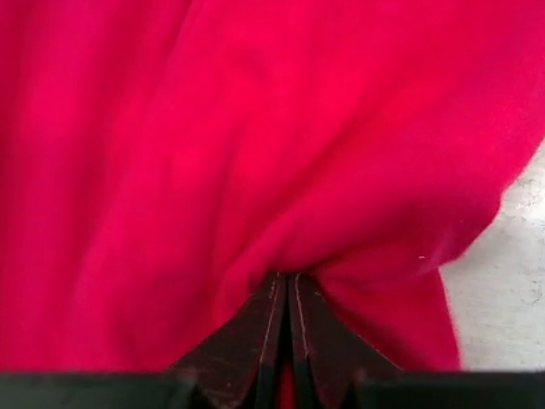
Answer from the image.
camera depth of point <106, 205> ... 6.2 in.
distance from point <97, 146> to point <495, 365> ... 4.9 in.
direct distance point <106, 205>–point <333, 381> ... 4.0 in.
depth margin point <97, 146> over point <495, 365> ... 0.8 in.
point <162, 112> depth ... 5.9 in.
point <387, 207> camera distance ... 5.2 in.
point <461, 119> observed depth ... 5.2 in.
point <333, 381> z-depth ... 2.9 in.
